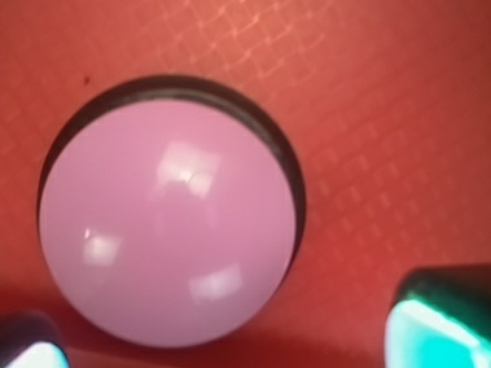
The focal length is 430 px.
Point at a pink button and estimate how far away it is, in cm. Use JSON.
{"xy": [166, 231], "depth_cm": 11.6}
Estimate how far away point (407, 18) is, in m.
0.15
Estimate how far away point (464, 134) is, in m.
0.15
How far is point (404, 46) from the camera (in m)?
0.15
